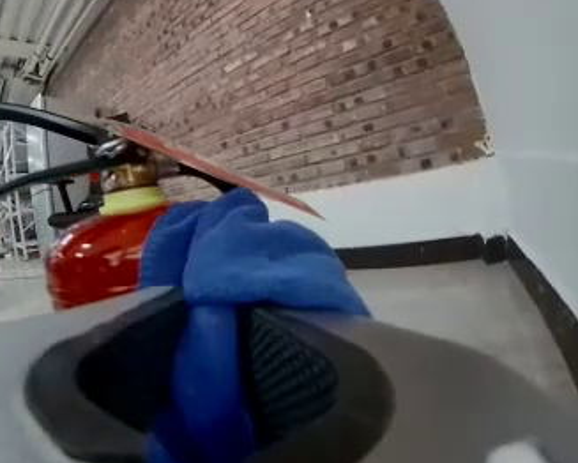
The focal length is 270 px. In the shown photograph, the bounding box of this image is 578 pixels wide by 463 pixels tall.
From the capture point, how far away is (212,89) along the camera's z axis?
134.0 centimetres

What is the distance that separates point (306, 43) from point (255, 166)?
0.664m

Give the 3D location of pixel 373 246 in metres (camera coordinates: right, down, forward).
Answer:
(0.344, 0.066, 1.135)

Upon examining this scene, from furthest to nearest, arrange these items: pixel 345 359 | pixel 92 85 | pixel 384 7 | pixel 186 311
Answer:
pixel 92 85, pixel 384 7, pixel 186 311, pixel 345 359

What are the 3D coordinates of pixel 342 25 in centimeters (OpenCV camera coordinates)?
(28.3, -86.7, 96.8)

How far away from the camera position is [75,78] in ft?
7.026

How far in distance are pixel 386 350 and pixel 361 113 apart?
1147 mm

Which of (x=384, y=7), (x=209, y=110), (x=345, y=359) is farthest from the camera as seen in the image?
(x=209, y=110)

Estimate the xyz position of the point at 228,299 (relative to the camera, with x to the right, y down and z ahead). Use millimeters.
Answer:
(-22, 26, 101)

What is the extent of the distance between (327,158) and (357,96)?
297 mm

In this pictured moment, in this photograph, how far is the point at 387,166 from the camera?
108.2 cm

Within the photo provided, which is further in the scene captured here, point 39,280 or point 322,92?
point 39,280

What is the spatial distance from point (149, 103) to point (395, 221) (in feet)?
5.784

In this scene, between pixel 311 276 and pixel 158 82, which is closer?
pixel 311 276

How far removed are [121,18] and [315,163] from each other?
7.319ft

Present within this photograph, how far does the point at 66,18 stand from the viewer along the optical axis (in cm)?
154.3

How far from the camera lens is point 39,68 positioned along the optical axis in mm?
2092

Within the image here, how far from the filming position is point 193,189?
5.218 feet

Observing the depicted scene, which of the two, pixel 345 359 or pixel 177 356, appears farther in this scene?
pixel 177 356

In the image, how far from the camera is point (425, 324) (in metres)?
0.697

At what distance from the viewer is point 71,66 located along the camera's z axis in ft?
7.041

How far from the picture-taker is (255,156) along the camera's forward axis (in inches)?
52.51

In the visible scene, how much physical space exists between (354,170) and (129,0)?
2.353m
